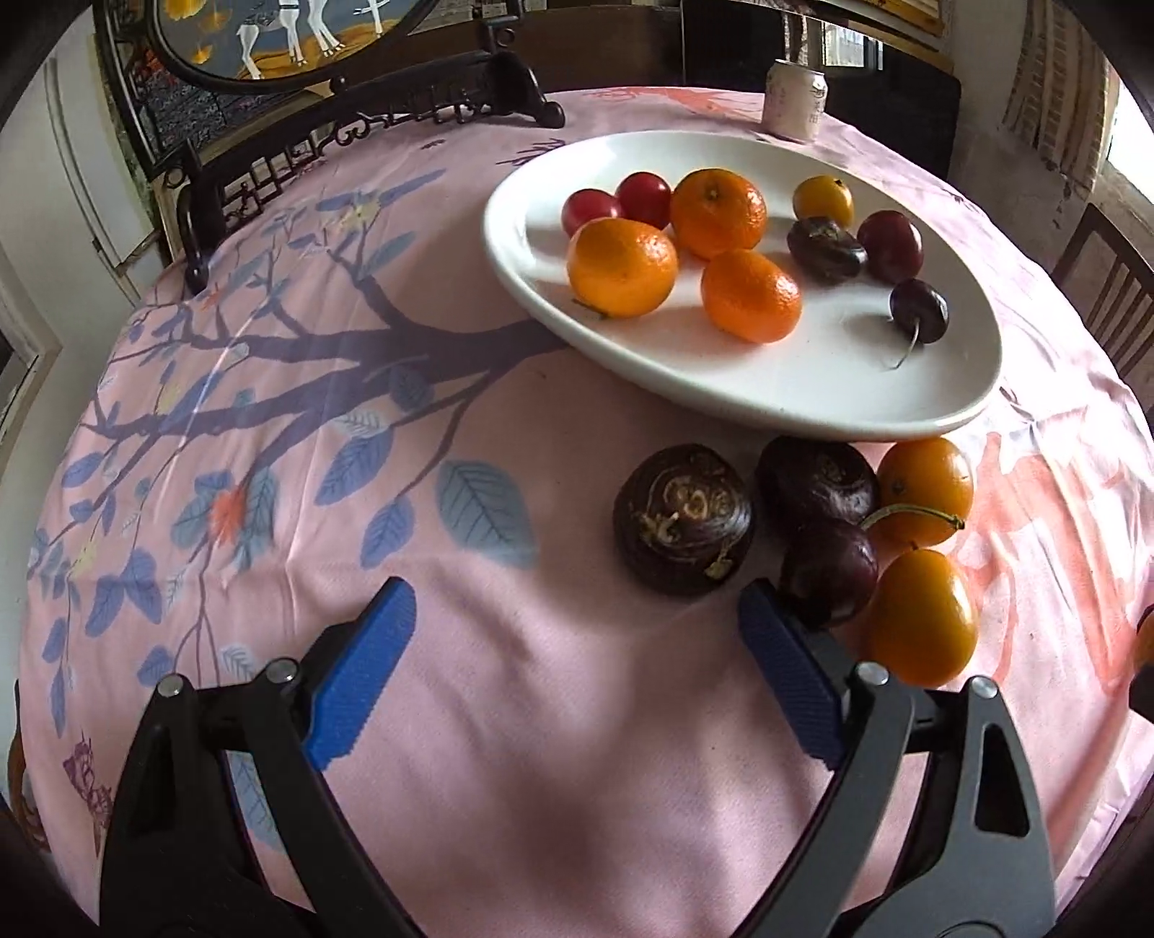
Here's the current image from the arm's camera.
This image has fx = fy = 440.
Give me the width of the dark ridged fruit at (683, 520), please. In millimeters, please. Just the number.
40

Order the dark cherry at (830, 570) and the dark ridged fruit at (683, 520) by distance to the camera: which is closest?
dark cherry

Find the distance between the plate at (793, 390) and the camera. In millimeters, please. Just the number.
143

